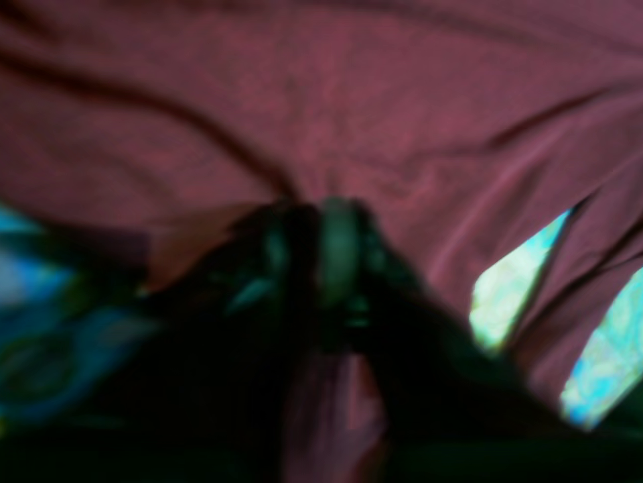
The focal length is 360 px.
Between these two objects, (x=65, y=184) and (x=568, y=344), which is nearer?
(x=65, y=184)

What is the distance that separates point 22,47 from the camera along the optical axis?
0.082m

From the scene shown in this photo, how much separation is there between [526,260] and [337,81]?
12.3 cm

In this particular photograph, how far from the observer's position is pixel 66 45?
8.6 centimetres

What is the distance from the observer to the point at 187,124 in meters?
0.102

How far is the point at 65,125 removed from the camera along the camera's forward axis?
9.0 cm

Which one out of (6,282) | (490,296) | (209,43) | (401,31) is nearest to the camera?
(6,282)

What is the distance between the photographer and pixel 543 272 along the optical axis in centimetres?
17.8

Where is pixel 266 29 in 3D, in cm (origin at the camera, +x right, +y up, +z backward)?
(-1.6, 6.2, -10.7)

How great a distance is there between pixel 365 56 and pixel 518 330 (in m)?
0.144

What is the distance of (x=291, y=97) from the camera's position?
114 mm

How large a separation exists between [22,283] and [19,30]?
5.7 centimetres

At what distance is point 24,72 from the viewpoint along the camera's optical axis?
8.5 centimetres

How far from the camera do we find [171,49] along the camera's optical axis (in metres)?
0.097

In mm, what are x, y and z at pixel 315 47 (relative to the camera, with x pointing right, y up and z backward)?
(-2, 61, -115)

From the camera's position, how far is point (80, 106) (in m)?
0.091

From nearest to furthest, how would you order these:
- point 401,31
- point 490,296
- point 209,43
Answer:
point 209,43 < point 401,31 < point 490,296

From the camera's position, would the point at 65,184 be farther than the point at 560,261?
No

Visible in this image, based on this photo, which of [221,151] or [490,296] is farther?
[490,296]

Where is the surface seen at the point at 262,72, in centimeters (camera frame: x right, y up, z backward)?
(-1.8, 5.0, -10.8)

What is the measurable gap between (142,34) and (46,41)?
0.84 inches

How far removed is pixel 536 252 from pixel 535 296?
22 mm
